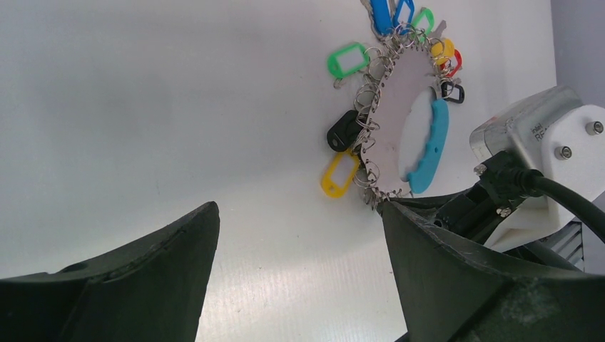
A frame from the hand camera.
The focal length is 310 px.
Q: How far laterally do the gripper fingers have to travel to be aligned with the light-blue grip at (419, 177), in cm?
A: right: 12.1 cm
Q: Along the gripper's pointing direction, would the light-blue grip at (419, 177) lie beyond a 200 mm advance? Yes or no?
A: no
